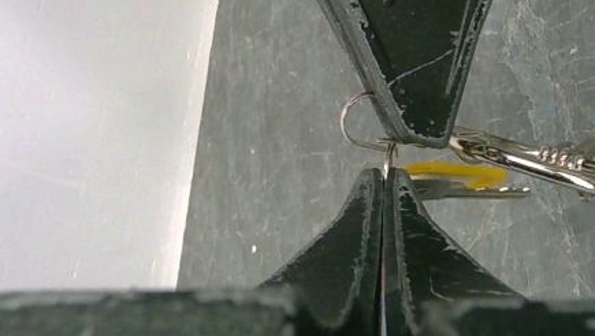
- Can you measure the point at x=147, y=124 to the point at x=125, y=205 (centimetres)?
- Roughly 9.4 cm.
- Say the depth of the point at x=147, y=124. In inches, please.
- Roughly 28.4 in.
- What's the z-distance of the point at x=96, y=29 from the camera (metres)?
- Roughly 0.678 m.
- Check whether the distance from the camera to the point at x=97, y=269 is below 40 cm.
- No.
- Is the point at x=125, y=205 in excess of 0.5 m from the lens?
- Yes.
